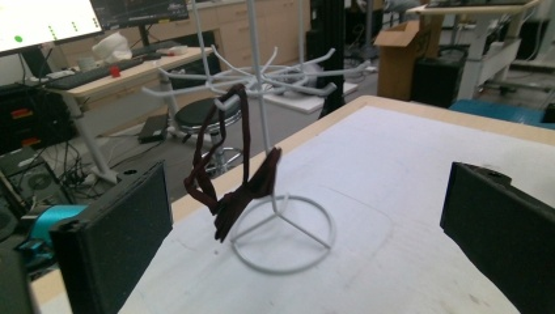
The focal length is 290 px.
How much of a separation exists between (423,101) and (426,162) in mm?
1959

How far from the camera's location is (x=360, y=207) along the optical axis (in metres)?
0.40

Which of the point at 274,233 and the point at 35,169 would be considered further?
the point at 35,169

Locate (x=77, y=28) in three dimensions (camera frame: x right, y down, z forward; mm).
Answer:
(-963, -623, 1358)

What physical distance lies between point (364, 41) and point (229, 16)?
1768 millimetres

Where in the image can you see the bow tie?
[237, 206]

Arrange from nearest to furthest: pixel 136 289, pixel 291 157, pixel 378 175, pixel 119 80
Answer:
pixel 136 289
pixel 378 175
pixel 291 157
pixel 119 80

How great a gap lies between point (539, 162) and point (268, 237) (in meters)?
0.44

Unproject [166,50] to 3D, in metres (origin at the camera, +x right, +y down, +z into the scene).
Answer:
(-0.622, -0.600, 1.587)

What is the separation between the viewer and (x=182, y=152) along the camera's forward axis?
1.99m

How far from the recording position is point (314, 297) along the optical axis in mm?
296

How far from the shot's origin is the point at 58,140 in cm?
232.2

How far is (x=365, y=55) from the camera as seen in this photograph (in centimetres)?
340.8

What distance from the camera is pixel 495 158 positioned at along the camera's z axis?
46.5 centimetres

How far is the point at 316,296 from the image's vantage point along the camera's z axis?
0.30 m

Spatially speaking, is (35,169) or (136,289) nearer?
(136,289)

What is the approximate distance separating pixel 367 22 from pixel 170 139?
268.2 centimetres

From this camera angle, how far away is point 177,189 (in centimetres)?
162.6
